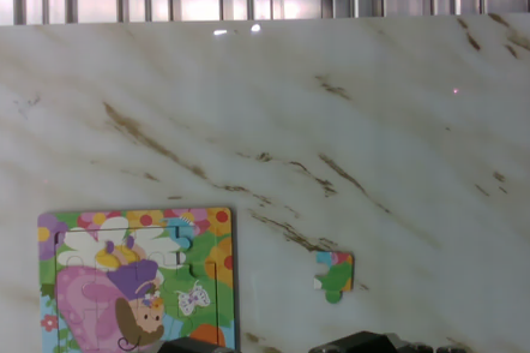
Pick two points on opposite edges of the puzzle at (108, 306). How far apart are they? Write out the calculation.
Real span ≈ 15.0 cm
Opposite edges: (40, 309), (233, 303)
Span in the image = √((233 − 40)² + (309 − 303)²) = 193 px
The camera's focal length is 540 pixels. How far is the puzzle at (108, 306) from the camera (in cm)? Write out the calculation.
Depth = focal length × real span ÷ span in the image = 540 × 15.0 ÷ 193 = 42.0 cm
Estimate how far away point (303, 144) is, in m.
0.428
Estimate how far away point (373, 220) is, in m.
0.430
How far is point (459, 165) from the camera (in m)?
0.431
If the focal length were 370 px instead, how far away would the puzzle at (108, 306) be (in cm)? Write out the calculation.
Depth = focal length × real span ÷ span in the image = 370 × 15.0 ÷ 193 = 28.8 cm
